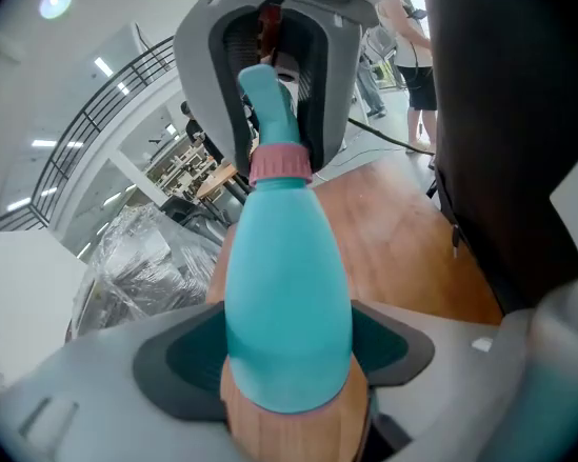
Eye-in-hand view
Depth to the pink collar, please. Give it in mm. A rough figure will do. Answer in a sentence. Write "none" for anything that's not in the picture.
The pink collar appears at a camera distance of 64 mm.
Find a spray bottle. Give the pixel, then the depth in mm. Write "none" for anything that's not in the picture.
(x=289, y=297), 58 mm
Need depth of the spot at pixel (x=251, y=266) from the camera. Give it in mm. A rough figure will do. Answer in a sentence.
The camera is separated from the spot at pixel (x=251, y=266) by 64 mm.
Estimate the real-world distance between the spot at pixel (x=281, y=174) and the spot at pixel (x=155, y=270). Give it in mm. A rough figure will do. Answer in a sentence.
The distance of the spot at pixel (x=281, y=174) from the spot at pixel (x=155, y=270) is about 564 mm.
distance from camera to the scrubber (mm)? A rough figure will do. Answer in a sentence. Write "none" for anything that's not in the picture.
none
